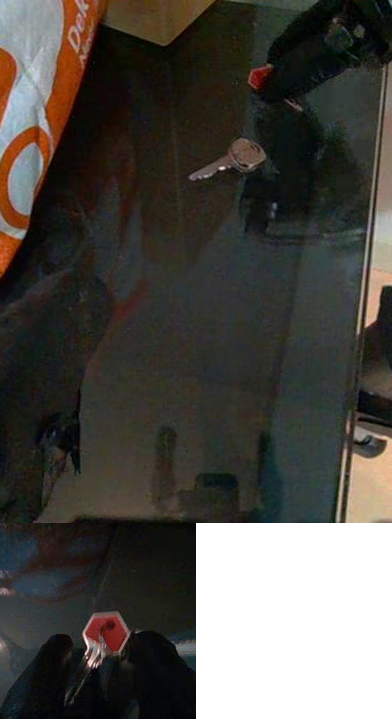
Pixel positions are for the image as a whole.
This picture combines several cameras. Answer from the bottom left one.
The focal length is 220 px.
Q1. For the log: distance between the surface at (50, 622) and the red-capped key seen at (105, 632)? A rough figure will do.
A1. About 0.04 m, straight-line.

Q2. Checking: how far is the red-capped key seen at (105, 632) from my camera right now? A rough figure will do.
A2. Looks like 0.10 m.

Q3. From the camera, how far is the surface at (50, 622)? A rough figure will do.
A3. The surface at (50, 622) sits about 0.12 m away.

